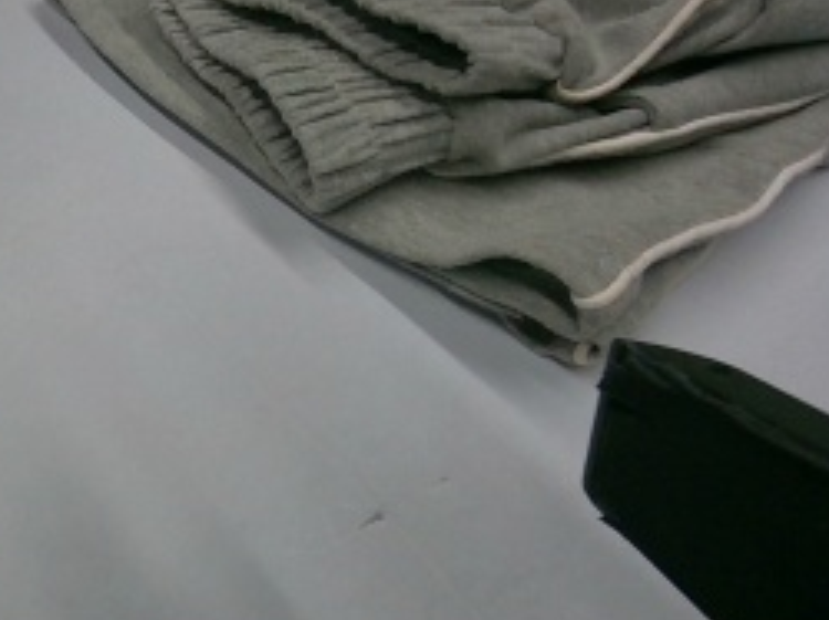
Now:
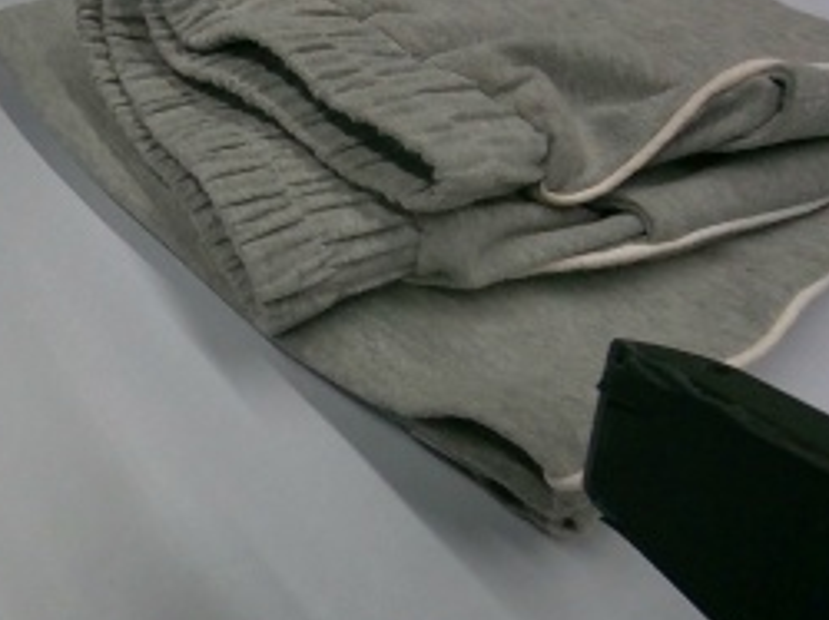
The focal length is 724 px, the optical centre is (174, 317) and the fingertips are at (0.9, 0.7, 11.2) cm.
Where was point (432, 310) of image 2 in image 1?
[462, 195]
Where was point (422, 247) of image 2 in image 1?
[455, 131]
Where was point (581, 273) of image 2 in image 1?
[593, 162]
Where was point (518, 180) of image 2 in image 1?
[539, 74]
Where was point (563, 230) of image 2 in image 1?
[576, 123]
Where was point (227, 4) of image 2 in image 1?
out of view
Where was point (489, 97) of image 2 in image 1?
[509, 12]
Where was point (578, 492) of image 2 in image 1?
[601, 307]
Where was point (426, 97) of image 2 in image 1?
[455, 8]
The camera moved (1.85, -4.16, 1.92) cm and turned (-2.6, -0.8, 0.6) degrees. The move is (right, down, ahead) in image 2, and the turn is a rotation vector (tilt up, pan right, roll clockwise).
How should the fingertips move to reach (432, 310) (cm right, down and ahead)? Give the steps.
Match in image 1: (462, 195)
Lens distortion: small
Corrected for the turn = (462, 195) rotated by (2.6, 0.8, -0.6) degrees = (475, 157)
Parallax in y = 157 − 310 = -153 px
Pixels from centre = 157 − 317 = -160 px
Depth = (focal length × move down − pixels from centre × move ahead) ÷ parallax = (724 × (-4.16) − (-160) × 1.92) ÷ (-153) = (-3011.84 − (-307.2)) ÷ (-153) = -2704.64 ÷ (-153) = 17.7 cm
Right of the camera = (x − centre x) × depth ÷ focal length = (432 − 174) × 17.7 ÷ 724 = 6.3 cm
Down from the camera = (y − centre y) × depth ÷ focal length = (310 − 317) × 17.7 ÷ 724 = -0.2 cm
From the fingertips = (right, down, depth) − fingertips = (6.3, -0.2, 17.7) − (0.9, 0.7, 11.2) = (5.4, -0.9, 6.5) cm
Between the fingers? no
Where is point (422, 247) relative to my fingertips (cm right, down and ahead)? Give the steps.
Match in image 1: (455, 131)
Lens distortion: small
Corrected for the turn = (455, 131) rotated by (2.6, 0.8, -0.6) degrees = (468, 91)
Parallax in y = 91 − 247 = -156 px
Pixels from centre = 91 − 317 = -226 px
Depth = (focal length × move down − pixels from centre × move ahead) ÷ parallax = (724 × (-4.16) − (-226) × 1.92) ÷ (-156) = (-3011.84 − (-433.92)) ÷ (-156) = -2577.92 ÷ (-156) = 16.5 cm
Right of the camera = (x − centre x) × depth ÷ focal length = (422 − 174) × 16.5 ÷ 724 = 5.7 cm
Down from the camera = (y − centre y) × depth ÷ focal length = (247 − 317) × 16.5 ÷ 724 = -1.6 cm
From the fingertips = (right, down, depth) − fingertips = (5.7, -1.6, 16.5) − (0.9, 0.7, 11.2) = (4.8, -2.3, 5.3) cm
Between the fingers? no
